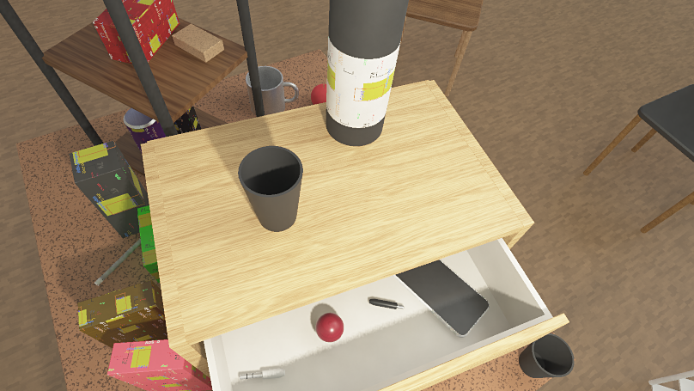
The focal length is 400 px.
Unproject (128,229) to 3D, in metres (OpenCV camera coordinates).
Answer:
(-0.430, 0.066, 0.787)

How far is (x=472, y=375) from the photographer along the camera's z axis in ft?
2.310

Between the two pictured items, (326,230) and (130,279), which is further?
(130,279)

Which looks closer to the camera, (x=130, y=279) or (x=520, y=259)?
(x=130, y=279)

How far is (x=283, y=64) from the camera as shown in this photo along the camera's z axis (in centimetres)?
112.0

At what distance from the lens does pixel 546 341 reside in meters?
0.693

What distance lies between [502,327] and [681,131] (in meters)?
1.663

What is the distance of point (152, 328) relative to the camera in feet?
2.038

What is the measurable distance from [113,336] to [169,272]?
0.717 ft

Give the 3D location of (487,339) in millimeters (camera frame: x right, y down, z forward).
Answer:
(172, 177, 492)

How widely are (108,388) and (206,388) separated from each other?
16.2cm

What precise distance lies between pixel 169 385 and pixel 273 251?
0.296 metres

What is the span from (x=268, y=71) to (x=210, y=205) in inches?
22.12

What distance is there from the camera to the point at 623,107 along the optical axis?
95.70 inches

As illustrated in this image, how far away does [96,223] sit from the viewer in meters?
0.816

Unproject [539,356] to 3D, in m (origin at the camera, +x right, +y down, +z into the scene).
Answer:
(0.349, 0.291, 0.726)

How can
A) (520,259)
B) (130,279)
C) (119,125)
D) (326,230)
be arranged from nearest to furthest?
(326,230), (130,279), (119,125), (520,259)

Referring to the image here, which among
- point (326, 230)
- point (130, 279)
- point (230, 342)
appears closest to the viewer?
point (326, 230)

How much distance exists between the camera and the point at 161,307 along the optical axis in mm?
588

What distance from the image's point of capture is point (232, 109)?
39.93 inches

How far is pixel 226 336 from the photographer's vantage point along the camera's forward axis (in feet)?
1.845

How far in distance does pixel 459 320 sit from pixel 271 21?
100.73 inches
